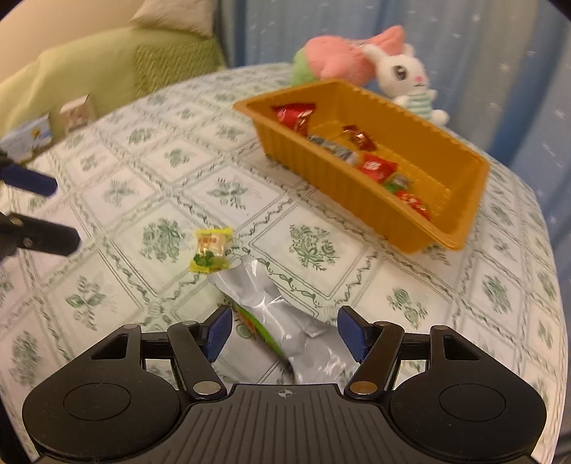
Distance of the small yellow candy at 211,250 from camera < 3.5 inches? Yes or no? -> No.
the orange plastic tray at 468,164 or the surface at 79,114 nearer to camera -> The orange plastic tray at 468,164.
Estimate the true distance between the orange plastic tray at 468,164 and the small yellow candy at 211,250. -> ~12.9 inches.
